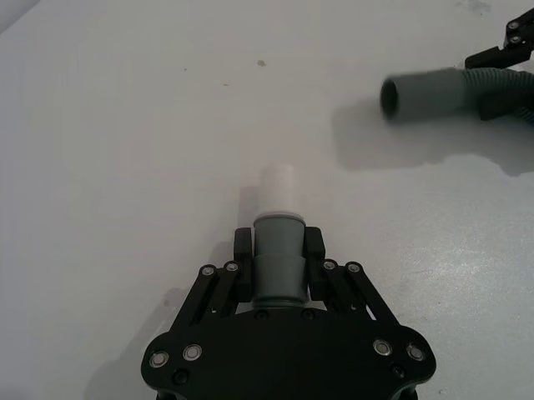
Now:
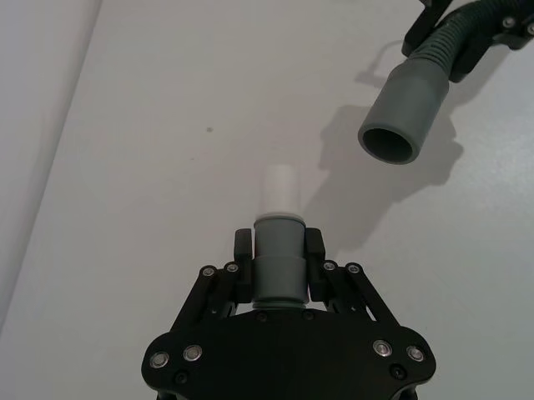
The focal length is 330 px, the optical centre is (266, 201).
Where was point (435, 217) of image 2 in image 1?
[504, 273]
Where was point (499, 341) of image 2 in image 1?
out of view
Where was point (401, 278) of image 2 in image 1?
[451, 333]
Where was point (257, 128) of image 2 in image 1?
[323, 87]
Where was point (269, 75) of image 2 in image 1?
[352, 40]
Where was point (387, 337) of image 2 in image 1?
on the gripper
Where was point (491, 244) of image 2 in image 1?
out of view
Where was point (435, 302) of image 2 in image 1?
[486, 381]
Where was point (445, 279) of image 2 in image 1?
[504, 355]
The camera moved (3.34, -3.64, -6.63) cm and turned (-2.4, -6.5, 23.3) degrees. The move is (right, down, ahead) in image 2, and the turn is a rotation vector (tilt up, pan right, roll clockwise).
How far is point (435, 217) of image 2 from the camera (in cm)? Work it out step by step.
Match in image 1: (504, 273)
Lens distortion: small
With the camera's turn undone = (504, 273) rotated by (2.4, 6.5, -23.3) degrees = (572, 148)
Shift in x = 572 - 435 = 137 px
Pixels from centre = 572 - 266 = 306 px
Depth = (focal length · move right - pixels from centre · move ahead) / shift = (330 · 3.34 - 306 · (-6.63)) / 137 = (1102.2 - (-2028.78)) / 137 = 3130.98 / 137 = 22.9 cm
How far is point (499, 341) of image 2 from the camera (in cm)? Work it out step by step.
Match in image 1: out of view, so can't triangulate
Depth ≈ 19.1 cm
